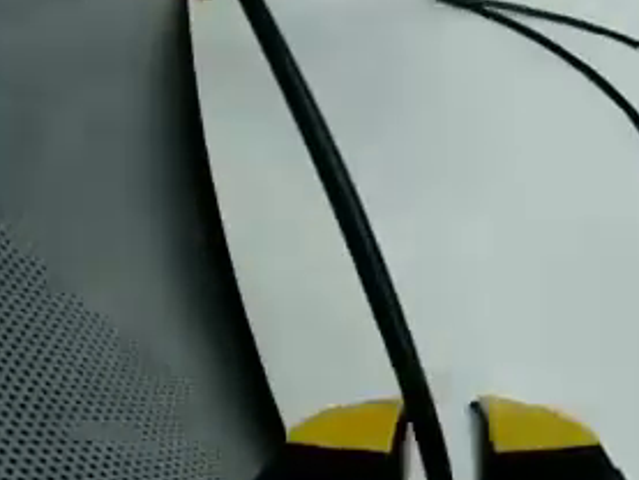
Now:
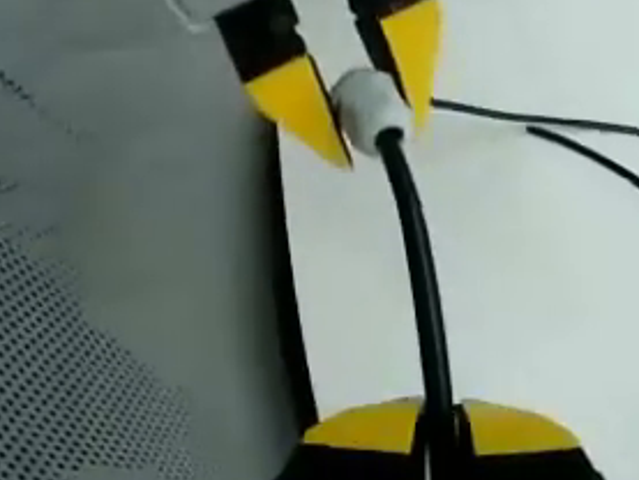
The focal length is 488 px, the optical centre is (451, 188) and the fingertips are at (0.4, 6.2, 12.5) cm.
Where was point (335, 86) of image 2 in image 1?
out of view
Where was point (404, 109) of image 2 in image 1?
out of view
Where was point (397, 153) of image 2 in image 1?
out of view
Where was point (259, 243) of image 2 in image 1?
[180, 177]
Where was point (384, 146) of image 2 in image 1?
out of view
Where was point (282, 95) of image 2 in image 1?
out of view
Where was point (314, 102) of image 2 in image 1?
out of view
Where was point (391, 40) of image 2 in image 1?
out of view
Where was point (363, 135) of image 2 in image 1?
out of view
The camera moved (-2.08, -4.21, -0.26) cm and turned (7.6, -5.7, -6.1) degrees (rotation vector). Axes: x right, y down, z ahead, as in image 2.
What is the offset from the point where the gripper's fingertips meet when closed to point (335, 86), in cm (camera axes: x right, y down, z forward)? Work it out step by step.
Match in image 1: out of view, so can't triangulate
Depth ≈ 14.9 cm
Right of the camera ≈ -3.7 cm
Down from the camera ≈ -3.2 cm
Offset = (right, down, depth) − fingertips = (-3.7, -3.2, 14.9) − (0.4, 6.2, 12.5) = (-4.1, -9.4, 2.4) cm
Between the fingers? no
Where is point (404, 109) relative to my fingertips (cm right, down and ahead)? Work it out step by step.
Match in image 1: out of view, so can't triangulate
Depth ≈ 14.3 cm
Right of the camera = (x − centre x) × depth / focal length = (404 − 451) × 14.3 / 488 = -1.4 cm
Down from the camera = (y − centre y) × depth / focal length = (109 − 188) × 14.3 / 488 = -2.3 cm
Offset = (right, down, depth) − fingertips = (-1.4, -2.3, 14.3) − (0.4, 6.2, 12.5) = (-1.8, -8.5, 1.8) cm
Between the fingers? no
